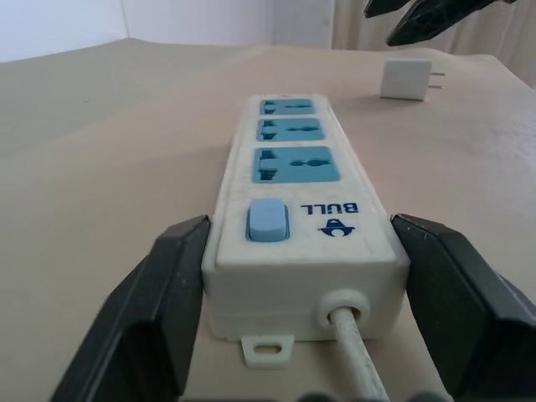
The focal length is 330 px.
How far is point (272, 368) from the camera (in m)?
0.098
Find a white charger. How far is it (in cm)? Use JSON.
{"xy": [404, 79], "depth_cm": 32.6}
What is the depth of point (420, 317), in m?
0.084
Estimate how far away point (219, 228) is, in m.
0.102
